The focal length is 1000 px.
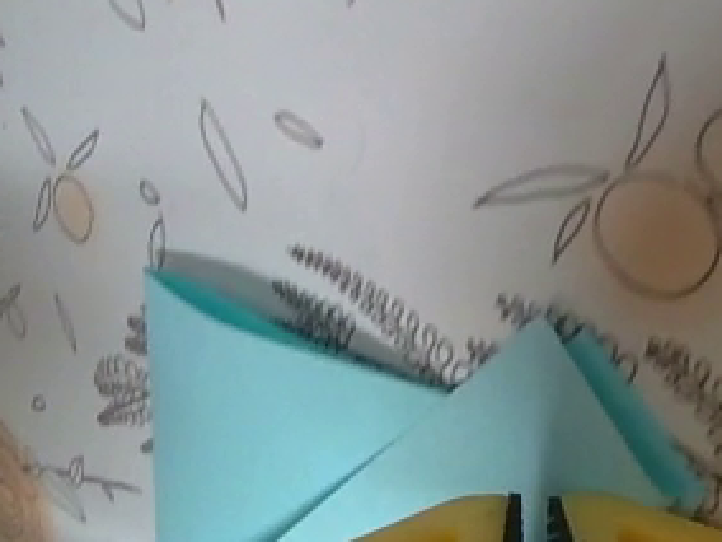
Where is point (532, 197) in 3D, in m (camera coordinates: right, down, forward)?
(0.015, -0.007, 0.088)

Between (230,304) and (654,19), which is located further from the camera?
(230,304)

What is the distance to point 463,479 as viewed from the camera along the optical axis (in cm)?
10.3

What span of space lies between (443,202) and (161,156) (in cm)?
4.5

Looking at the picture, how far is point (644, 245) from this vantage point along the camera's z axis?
0.08 m

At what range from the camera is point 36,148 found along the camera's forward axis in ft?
0.48

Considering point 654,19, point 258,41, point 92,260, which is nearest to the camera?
point 654,19

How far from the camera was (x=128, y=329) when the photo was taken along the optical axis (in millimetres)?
142

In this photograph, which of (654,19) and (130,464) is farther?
(130,464)

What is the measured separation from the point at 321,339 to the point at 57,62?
0.181ft

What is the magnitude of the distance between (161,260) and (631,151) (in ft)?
0.23

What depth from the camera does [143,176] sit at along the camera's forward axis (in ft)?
0.43

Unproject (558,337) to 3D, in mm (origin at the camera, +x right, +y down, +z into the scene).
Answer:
(18, 6, 89)

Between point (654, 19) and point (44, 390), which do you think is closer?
point (654, 19)

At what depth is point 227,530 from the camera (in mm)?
139

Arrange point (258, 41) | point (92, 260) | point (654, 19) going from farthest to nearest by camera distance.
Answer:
point (92, 260) > point (258, 41) > point (654, 19)

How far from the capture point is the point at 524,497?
3.83 inches

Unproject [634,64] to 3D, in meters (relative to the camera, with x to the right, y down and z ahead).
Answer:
(0.022, -0.017, 0.077)

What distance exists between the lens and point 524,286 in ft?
0.30

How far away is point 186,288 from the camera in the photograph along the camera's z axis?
12.9 centimetres
